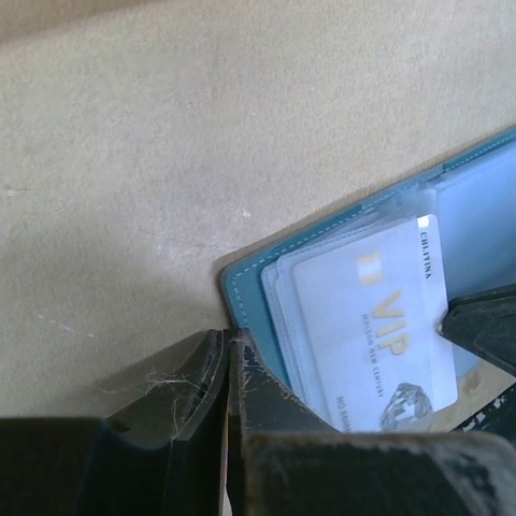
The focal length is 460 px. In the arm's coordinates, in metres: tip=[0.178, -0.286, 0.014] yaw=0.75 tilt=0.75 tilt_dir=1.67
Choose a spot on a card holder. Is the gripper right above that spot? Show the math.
Card holder: at (473, 190)
Going straight down, the gripper lands at: (222, 334)
Error right in the picture ≈ 0.107 m
Error up in the picture ≈ 0.043 m
Picture right, in the arm's axes = (cos(yaw), sin(yaw)) = (cos(0.75), sin(0.75)) = (0.732, 0.682)
Picture up, in the arm's axes = (-sin(yaw), cos(yaw)) = (-0.682, 0.732)
Move = error right * picture right + error up * picture up = 0.107 * (0.732, 0.682) + 0.043 * (-0.682, 0.732) = (0.049, 0.104) m
Target = tip + move = (0.178, -0.286) + (0.049, 0.104) = (0.227, -0.182) m
Distance to move = sqrt(0.049^2 + 0.104^2) = 0.115 m
Lined up (within 0.02 m)? 0.115 >= 0.02, so no
